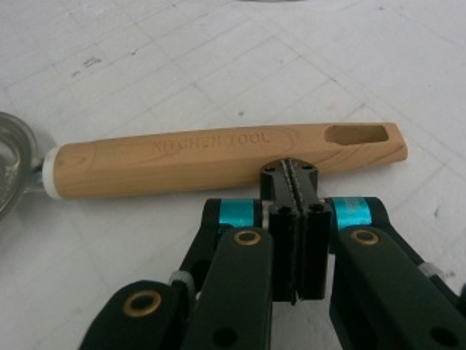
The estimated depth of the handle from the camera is 105 mm.
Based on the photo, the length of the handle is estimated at 127 mm.
